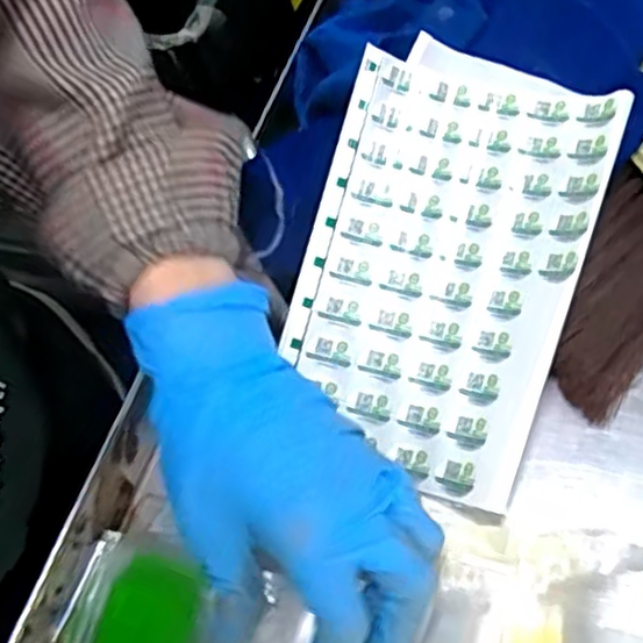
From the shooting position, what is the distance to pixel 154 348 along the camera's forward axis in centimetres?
32.7

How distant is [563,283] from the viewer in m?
0.356

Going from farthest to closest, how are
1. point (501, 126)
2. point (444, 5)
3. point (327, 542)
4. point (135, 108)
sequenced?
point (444, 5) > point (501, 126) > point (135, 108) > point (327, 542)

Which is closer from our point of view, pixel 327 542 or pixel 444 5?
pixel 327 542

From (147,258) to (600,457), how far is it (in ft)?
0.737

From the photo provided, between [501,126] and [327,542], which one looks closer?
[327,542]

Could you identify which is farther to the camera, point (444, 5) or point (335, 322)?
point (444, 5)

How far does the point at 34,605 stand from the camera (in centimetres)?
35.7

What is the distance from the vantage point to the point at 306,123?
458 mm

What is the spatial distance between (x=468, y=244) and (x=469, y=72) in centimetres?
9.7

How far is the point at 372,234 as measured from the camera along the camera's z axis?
0.402m

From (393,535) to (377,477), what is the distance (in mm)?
29

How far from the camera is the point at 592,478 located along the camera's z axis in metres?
0.361

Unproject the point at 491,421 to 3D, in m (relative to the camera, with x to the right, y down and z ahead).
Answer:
(0.079, 0.046, 0.360)

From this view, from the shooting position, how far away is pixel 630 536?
0.334 meters

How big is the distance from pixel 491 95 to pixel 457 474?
0.642 ft

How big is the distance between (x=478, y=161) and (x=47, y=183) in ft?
0.661

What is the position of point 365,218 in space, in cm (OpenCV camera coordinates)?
(2.3, -5.3, 40.3)

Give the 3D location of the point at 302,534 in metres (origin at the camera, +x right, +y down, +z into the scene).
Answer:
(-0.005, 0.078, 0.303)

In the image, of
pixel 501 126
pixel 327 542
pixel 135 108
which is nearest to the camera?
pixel 327 542

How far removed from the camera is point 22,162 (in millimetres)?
347

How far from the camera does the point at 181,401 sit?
322 millimetres

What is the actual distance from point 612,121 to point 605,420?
14.8cm
